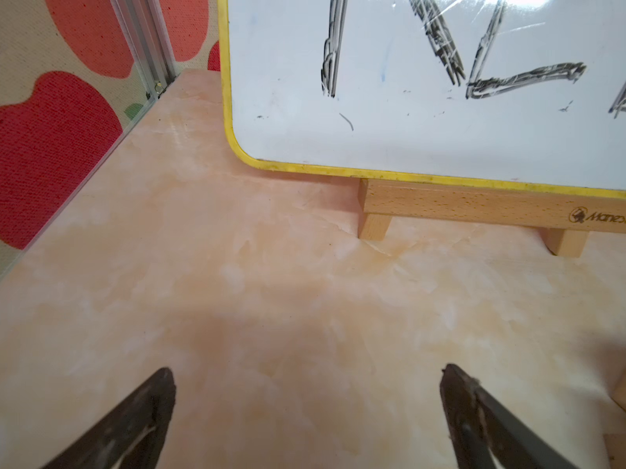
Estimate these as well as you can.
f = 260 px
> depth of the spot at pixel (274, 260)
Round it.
8 inches.
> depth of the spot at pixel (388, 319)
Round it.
7 inches.
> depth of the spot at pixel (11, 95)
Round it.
8 inches.
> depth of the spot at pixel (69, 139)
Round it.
11 inches.
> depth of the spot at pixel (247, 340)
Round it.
6 inches.
